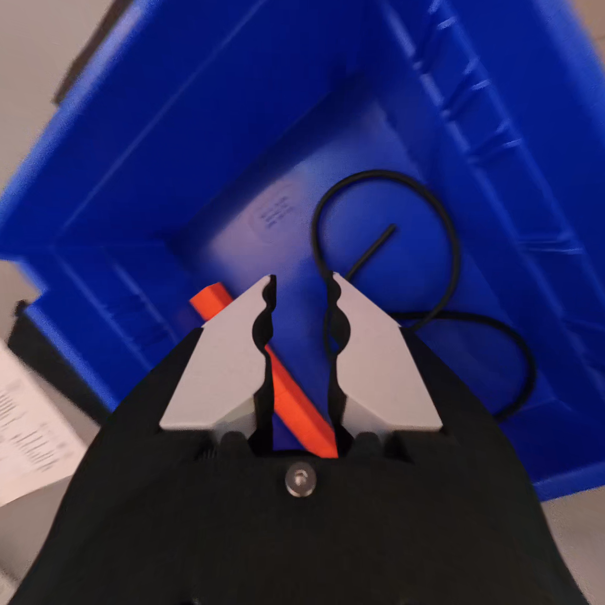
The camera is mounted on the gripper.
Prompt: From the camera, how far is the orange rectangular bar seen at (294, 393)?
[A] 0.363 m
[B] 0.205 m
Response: B

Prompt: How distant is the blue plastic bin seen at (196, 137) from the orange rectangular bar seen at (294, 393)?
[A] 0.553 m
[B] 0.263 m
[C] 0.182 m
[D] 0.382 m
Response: C

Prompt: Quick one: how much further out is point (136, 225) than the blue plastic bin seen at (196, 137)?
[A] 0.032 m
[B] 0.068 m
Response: A

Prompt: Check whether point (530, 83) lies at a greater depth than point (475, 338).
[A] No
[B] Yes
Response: A

